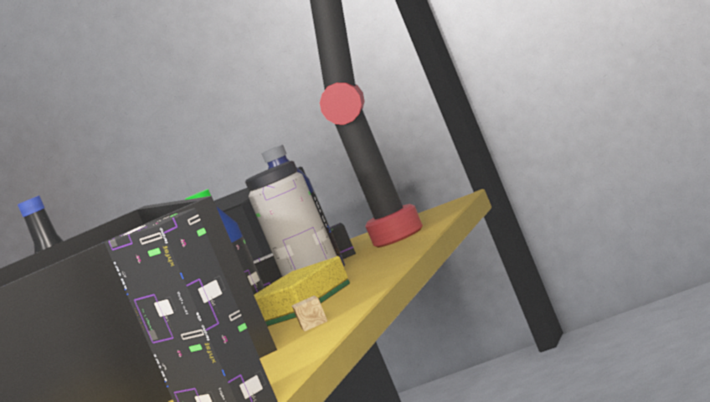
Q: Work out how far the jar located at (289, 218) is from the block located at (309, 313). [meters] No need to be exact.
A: roughly 0.3 meters
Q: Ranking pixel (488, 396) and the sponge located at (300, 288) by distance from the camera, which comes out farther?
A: pixel (488, 396)
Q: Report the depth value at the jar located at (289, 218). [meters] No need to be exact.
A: roughly 1.9 meters
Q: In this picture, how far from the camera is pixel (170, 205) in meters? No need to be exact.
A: roughly 1.8 meters
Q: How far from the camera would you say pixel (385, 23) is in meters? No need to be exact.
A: roughly 4.6 meters
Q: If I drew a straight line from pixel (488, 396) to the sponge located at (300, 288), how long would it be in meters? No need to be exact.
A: roughly 2.6 meters
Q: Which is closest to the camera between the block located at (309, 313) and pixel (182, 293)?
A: pixel (182, 293)
